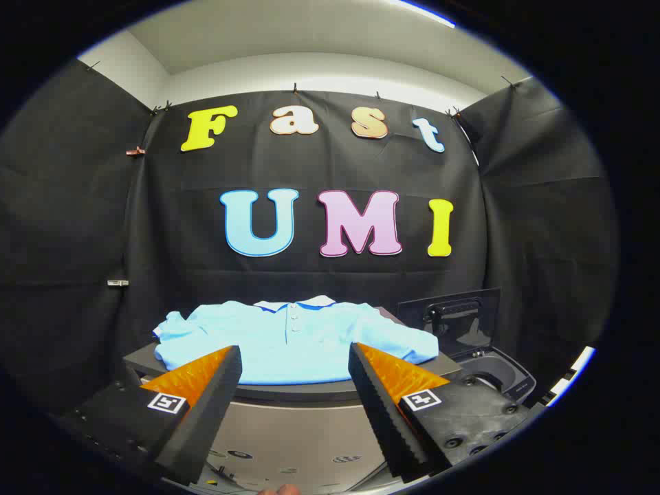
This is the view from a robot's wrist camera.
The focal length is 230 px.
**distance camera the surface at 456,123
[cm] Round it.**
109

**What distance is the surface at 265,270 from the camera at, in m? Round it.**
0.87

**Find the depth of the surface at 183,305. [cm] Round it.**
81

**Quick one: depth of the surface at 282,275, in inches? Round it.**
35

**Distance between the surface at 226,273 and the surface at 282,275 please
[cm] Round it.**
23

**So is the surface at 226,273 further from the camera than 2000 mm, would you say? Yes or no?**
no

